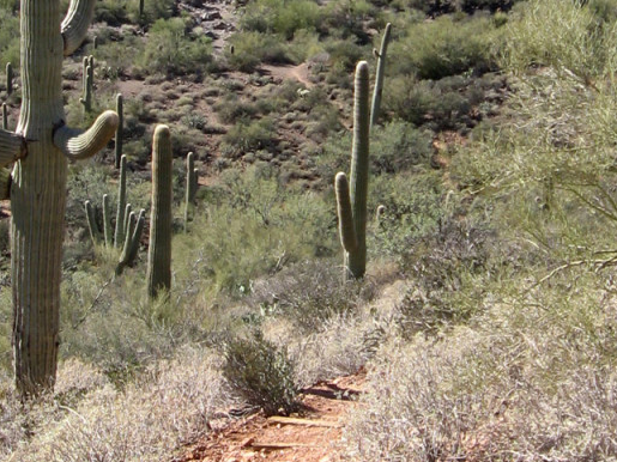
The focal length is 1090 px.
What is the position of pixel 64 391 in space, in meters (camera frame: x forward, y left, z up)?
(8.84, 2.00, -1.32)

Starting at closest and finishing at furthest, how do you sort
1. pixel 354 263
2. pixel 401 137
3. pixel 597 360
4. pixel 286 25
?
pixel 597 360
pixel 354 263
pixel 401 137
pixel 286 25

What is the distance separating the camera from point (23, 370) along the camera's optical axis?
9.17 m

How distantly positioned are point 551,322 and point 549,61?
2.58 m

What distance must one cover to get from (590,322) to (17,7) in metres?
36.3

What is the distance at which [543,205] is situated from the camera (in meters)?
7.49

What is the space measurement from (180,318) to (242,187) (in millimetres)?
13391

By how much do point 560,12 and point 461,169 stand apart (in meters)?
1.39

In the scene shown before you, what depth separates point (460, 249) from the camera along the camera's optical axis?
423 inches

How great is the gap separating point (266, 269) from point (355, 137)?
3.69 meters

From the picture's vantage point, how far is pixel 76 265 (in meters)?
23.5

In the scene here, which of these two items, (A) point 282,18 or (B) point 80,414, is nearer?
(B) point 80,414

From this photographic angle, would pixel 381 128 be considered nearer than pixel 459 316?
No

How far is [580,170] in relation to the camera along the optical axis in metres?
7.12

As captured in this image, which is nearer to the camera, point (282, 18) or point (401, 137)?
point (401, 137)

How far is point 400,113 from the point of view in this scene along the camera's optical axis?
106 feet

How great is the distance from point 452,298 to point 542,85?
1.70m

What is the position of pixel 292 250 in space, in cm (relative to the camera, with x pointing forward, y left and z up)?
(2110, 30, -39)

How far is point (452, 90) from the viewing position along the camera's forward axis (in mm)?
32889

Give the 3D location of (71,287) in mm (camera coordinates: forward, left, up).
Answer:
(17978, 3922, -945)

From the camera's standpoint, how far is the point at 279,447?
23.0ft

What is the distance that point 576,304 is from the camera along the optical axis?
20.4 ft

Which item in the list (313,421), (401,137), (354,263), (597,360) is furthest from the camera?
(401,137)
